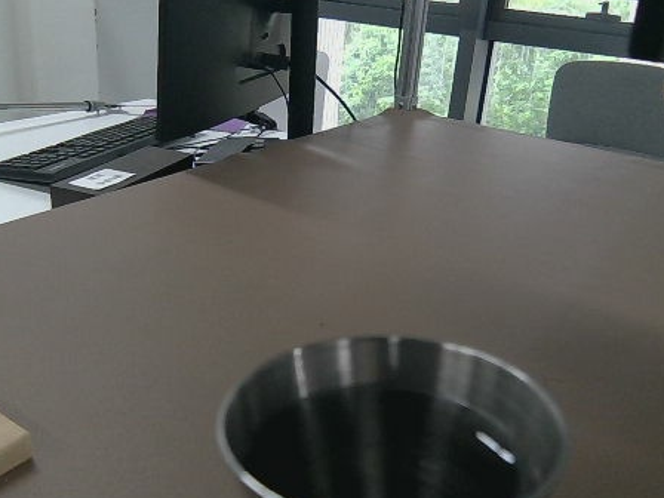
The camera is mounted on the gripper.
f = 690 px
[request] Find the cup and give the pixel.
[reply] (389, 463)
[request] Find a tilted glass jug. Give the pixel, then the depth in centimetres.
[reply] No tilted glass jug in view, so I can't say.
